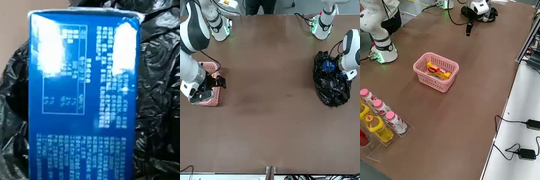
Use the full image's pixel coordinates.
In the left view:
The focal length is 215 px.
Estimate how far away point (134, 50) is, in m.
0.089
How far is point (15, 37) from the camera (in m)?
0.315
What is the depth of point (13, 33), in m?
0.315
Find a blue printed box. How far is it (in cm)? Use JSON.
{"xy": [82, 111], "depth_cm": 9.4}
